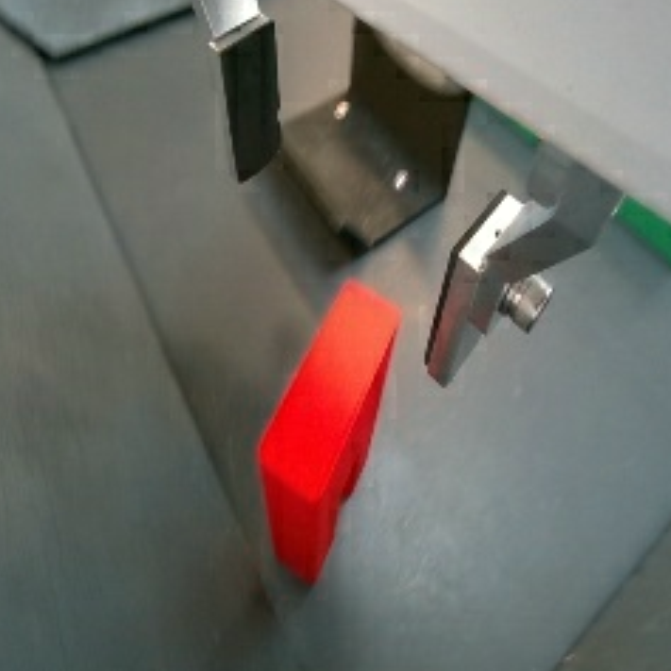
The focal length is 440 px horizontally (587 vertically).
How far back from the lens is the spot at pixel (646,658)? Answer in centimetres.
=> 19.4 centimetres or so.
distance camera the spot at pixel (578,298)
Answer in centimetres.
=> It's 30.8 centimetres away.
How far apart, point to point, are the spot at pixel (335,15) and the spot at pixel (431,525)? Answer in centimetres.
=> Straight line: 38.7 centimetres.
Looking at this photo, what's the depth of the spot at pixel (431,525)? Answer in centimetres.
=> Looks like 23.8 centimetres.
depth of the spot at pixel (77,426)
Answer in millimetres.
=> That's 191 millimetres.
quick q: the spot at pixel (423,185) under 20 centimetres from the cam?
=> no
